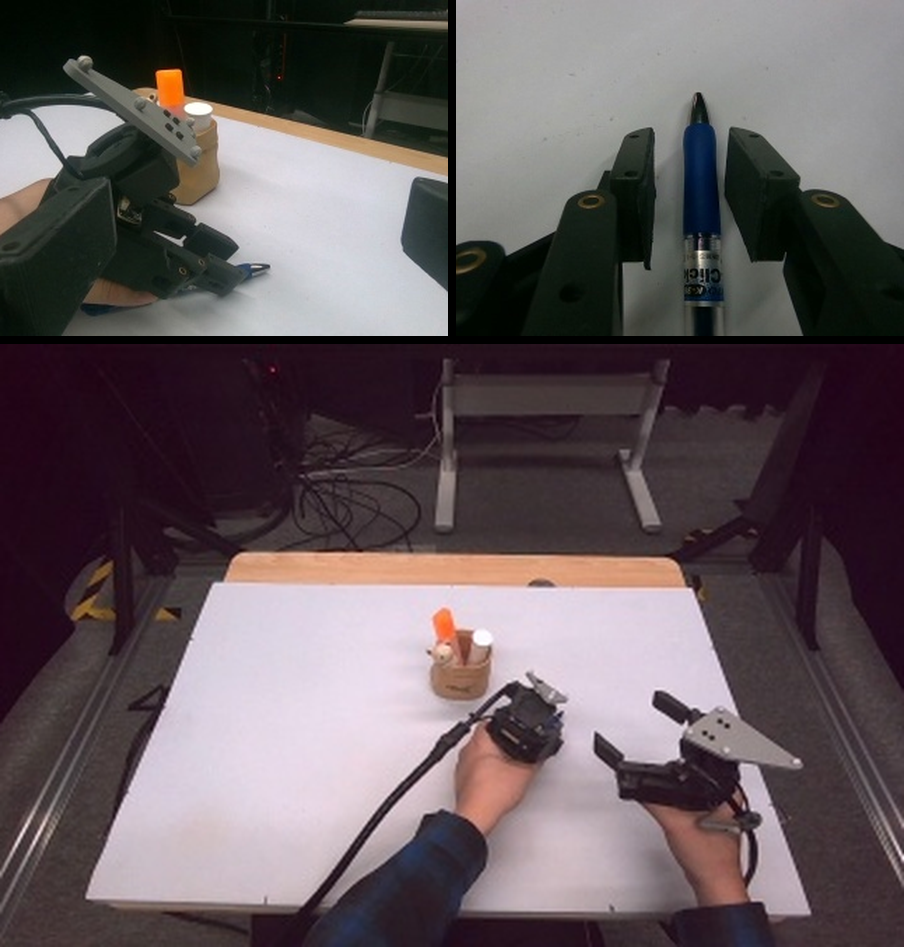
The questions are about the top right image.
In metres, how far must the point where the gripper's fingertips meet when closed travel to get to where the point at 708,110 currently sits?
0.028

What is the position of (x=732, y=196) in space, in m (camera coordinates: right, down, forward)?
(0.016, 0.009, 0.096)

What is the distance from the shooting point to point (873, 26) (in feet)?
0.466

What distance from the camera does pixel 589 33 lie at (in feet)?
0.449

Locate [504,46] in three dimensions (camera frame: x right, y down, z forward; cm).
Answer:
(-7.9, -5.4, 13.3)

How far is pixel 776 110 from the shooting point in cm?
12.2

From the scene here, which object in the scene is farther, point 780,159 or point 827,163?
point 827,163

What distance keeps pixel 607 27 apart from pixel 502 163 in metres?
0.076

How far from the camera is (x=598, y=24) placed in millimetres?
139

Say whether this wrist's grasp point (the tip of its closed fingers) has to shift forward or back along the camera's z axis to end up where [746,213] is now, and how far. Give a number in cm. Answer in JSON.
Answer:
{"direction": "back", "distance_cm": 3.2}

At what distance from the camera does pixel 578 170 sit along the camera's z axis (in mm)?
110

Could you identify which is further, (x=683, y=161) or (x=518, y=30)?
(x=518, y=30)

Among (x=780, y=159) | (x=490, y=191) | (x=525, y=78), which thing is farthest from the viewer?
(x=525, y=78)

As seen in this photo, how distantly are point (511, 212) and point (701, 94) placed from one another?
8.0cm

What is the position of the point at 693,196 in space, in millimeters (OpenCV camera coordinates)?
(4, 9, 97)

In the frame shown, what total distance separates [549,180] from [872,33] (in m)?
0.153

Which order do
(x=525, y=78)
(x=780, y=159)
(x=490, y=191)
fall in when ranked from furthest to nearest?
1. (x=525, y=78)
2. (x=490, y=191)
3. (x=780, y=159)

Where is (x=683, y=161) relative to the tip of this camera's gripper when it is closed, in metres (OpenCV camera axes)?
(-0.005, -0.004, 0.000)

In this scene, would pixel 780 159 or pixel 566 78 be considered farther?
pixel 566 78

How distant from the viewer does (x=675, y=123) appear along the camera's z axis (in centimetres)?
11.8

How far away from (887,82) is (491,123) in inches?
6.39

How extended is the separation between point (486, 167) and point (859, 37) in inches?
6.54

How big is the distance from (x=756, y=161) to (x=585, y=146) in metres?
0.066

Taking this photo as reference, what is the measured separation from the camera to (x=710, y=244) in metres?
0.091

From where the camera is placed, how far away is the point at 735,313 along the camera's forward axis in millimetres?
92

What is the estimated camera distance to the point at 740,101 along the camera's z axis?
0.123 m

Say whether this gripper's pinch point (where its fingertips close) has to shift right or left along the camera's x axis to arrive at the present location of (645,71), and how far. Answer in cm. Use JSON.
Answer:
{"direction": "left", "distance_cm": 2.1}
